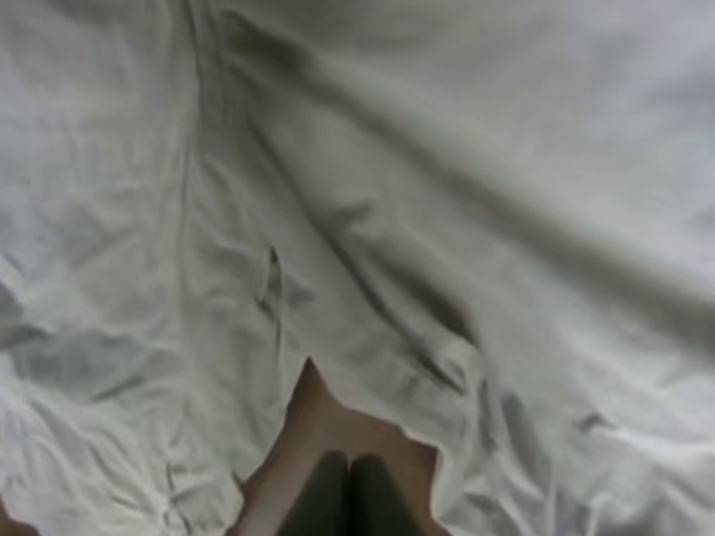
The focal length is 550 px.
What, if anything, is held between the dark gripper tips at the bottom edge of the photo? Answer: Nothing visible
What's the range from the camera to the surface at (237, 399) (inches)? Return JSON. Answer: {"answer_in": 9.9}
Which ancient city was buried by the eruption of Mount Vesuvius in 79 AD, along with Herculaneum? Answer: Pompeii
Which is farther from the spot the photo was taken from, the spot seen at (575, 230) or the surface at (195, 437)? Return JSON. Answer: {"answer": "surface at (195, 437)"}
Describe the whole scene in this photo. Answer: A pale, creased piece of fabric with folds and seams fills most of the view. Part of a plain brown surface shows through a gap near the bottom. The dark, blurry tips of a gripper poke in at the bottom edge.
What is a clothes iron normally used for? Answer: Removing wrinkles from fabric
